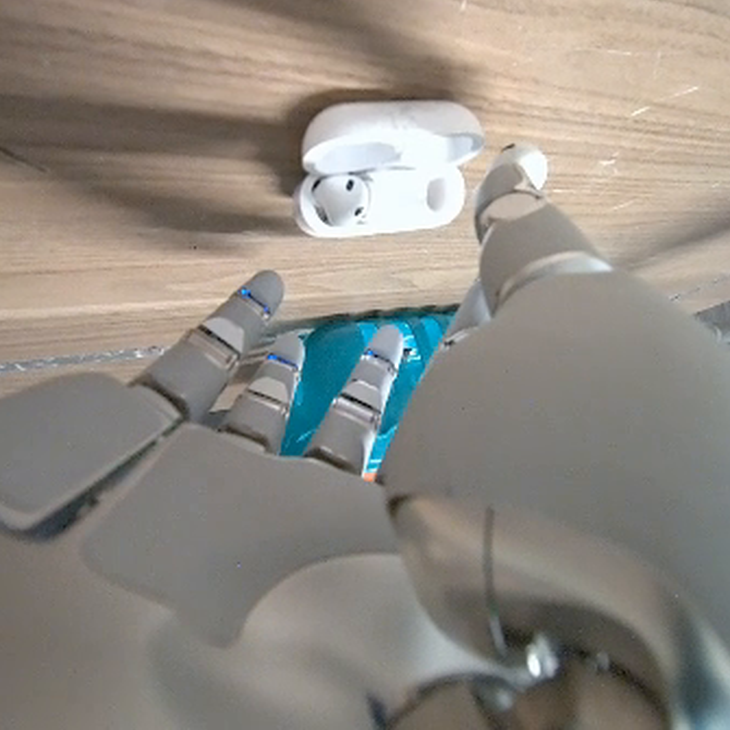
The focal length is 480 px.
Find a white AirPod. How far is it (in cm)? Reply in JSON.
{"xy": [386, 149], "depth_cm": 14.8}
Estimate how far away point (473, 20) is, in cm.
13.1
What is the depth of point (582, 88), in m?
0.169
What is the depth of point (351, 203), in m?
0.159
